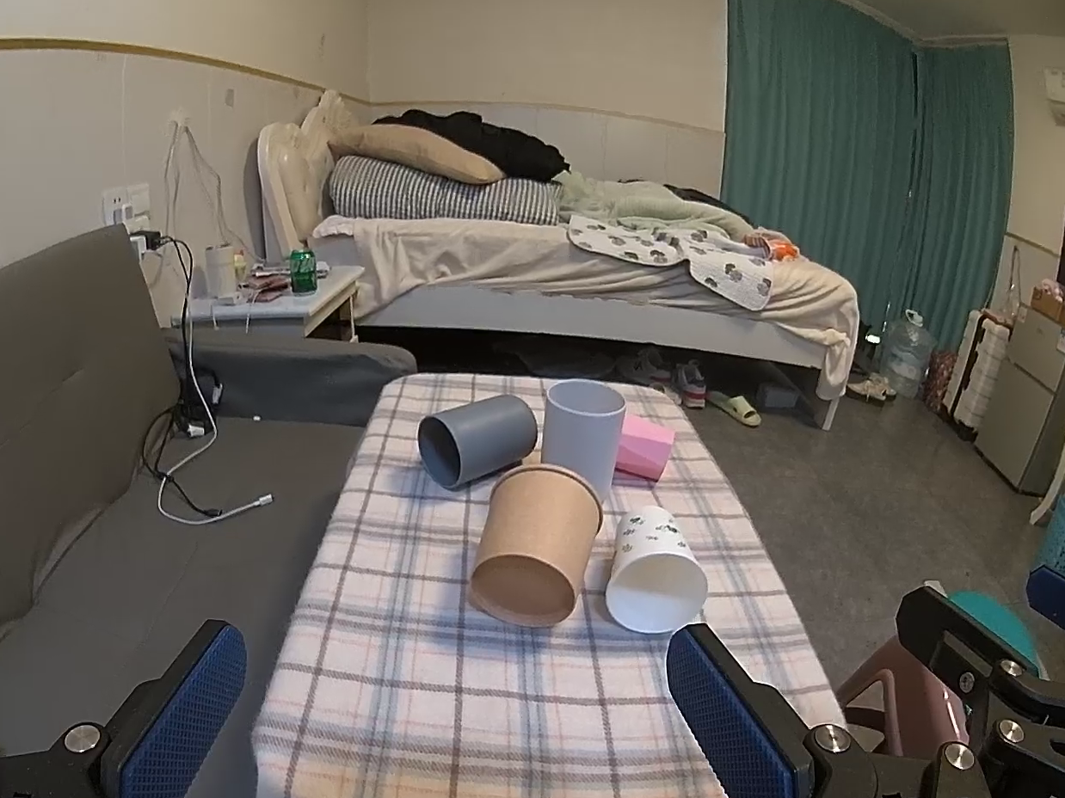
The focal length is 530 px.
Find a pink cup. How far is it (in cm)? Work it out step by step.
Location: (645, 447)
Opposite edges: (636, 477), (651, 421)
Size in pixels = √((651 − 636)² + (477 − 421)²) = 58 px
True size ≈ 5.8 cm
Depth = focal length × true size / size in pixels = 530 × 5.8 / 58 = 53.0 cm
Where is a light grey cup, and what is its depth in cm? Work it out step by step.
Location: (581, 431)
Opposite edges: (543, 430), (618, 445)
Size in pixels = √((618 − 543)² + (445 − 430)²) = 76 px
True size ≈ 6.6 cm
Depth = focal length × true size / size in pixels = 530 × 6.6 / 76 = 46.0 cm
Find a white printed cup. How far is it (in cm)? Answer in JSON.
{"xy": [654, 573], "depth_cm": 33.6}
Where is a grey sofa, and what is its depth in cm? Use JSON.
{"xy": [1, 474], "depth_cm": 55.2}
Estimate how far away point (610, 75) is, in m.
2.259
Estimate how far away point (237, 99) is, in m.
1.223
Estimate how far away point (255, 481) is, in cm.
84.4
